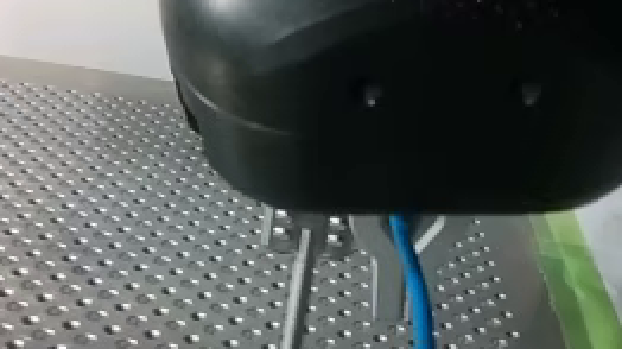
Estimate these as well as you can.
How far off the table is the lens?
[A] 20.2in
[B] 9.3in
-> B
